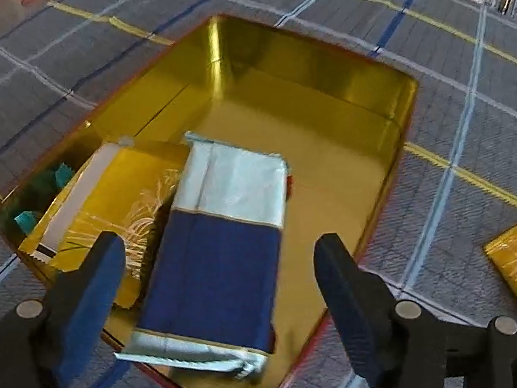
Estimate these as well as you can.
Does the blue packet at pixel (218, 263) fit in 1 inch of space side to side? (Y/N)
Answer: N
Depth-wise, the blue packet at pixel (218, 263) or the tin at pixel (395, 111): which comes first?
Answer: the blue packet
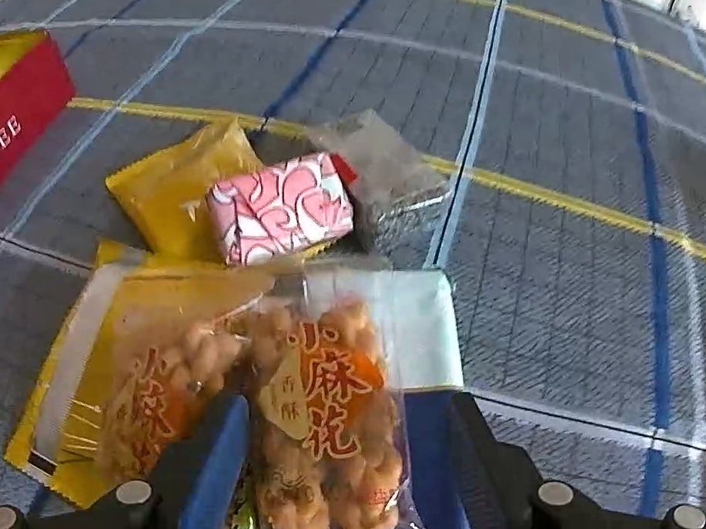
Does the pink patterned packet at pixel (283, 209) fit in 2 inches of space side to side? (Y/N)
Answer: Y
Depth-wise, the blue plaid cloth at pixel (583, 175) or the pink patterned packet at pixel (283, 209): which comes first?
Answer: the pink patterned packet
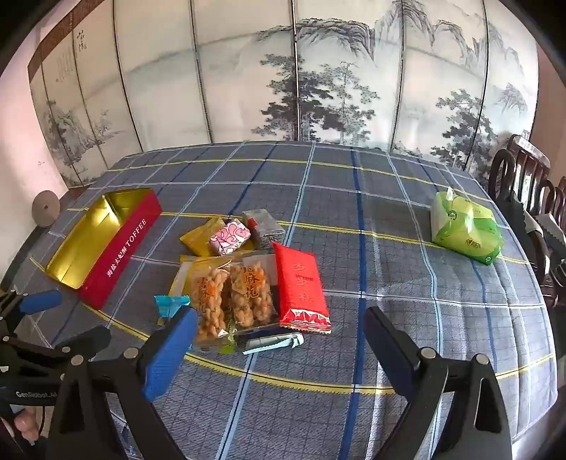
Does the pink-patterned box at pixel (230, 241) fit in 2 inches of space side to side? (Y/N)
Answer: Y
Depth-wise, the blue packet at pixel (169, 304) or the yellow packet at pixel (201, 237): which comes first?
Answer: the blue packet
